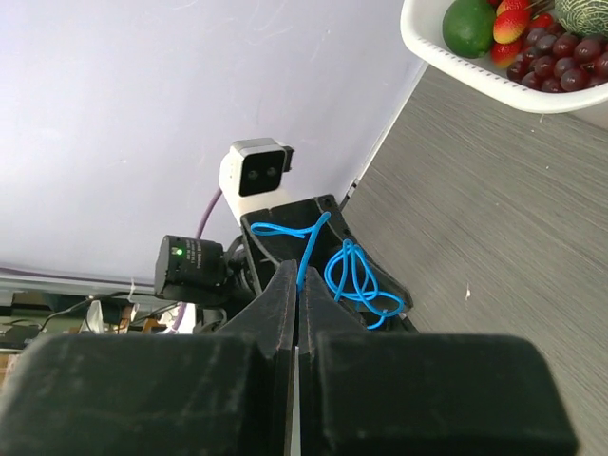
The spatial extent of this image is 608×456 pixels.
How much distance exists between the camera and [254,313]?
0.309 feet

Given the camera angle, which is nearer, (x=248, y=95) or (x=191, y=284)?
(x=191, y=284)

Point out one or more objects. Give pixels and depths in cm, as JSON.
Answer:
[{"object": "basket", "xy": [494, 81], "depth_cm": 36.4}]

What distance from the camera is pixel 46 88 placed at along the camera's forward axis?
1.733 ft

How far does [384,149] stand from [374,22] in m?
0.219

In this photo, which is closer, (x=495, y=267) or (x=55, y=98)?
(x=495, y=267)

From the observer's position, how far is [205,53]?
57.5cm

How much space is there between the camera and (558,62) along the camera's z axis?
359mm

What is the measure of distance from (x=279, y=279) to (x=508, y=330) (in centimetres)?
43.3

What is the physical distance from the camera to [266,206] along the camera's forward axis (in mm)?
318

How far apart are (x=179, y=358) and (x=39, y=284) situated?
2.631 feet

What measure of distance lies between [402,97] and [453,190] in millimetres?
260

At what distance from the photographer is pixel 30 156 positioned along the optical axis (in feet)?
1.878

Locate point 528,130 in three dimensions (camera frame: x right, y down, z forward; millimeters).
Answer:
(289, -126, 478)

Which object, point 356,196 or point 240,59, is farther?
point 356,196

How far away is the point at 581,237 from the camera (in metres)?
0.408

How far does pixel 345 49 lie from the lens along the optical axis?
64.8cm

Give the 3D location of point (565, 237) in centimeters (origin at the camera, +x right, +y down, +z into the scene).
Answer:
(29.8, 1.1, 42.1)
